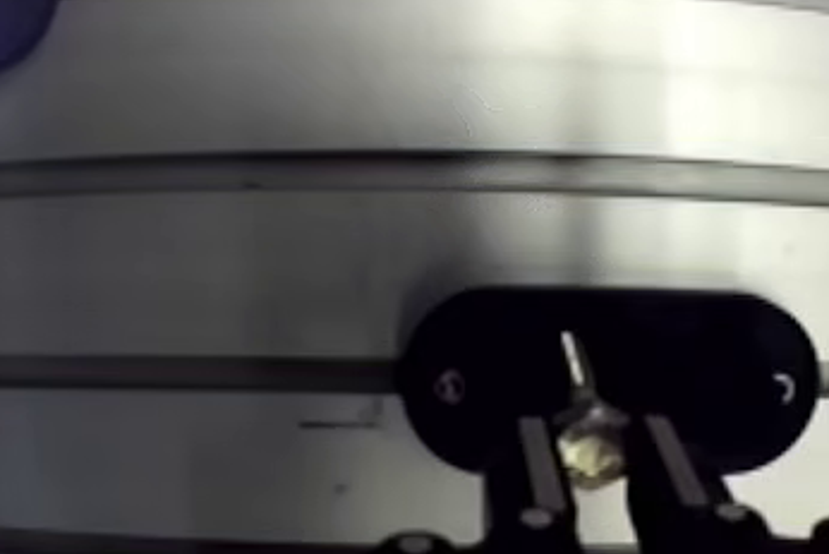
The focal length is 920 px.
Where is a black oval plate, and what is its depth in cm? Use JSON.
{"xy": [729, 368], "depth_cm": 21.3}
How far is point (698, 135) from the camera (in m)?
0.21
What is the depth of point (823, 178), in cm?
21.8
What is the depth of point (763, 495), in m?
0.23
